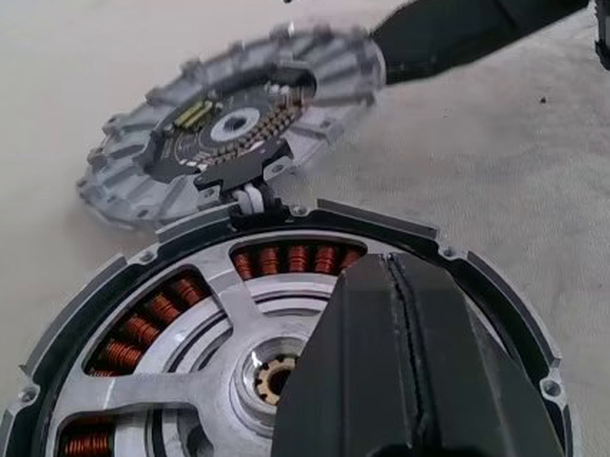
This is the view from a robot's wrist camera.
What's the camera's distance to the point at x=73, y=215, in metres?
0.177
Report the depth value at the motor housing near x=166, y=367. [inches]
4.6
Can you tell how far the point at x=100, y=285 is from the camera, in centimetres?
13.0
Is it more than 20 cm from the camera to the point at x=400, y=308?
no
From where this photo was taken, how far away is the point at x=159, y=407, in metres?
0.113
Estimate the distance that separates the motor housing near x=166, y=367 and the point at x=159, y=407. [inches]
0.3
